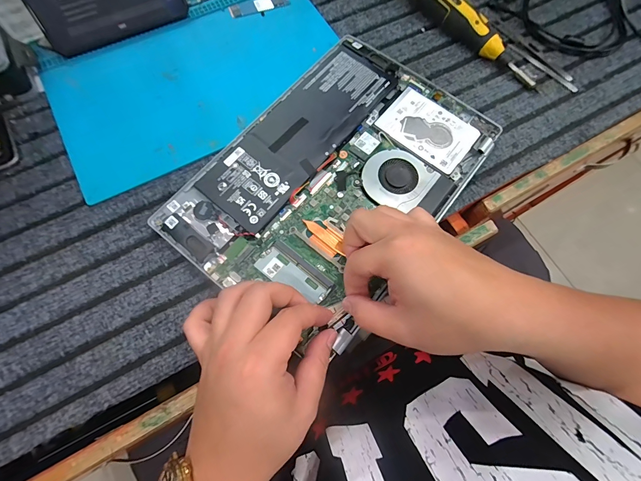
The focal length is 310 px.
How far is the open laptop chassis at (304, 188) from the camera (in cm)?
32.8
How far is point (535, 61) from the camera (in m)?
0.395
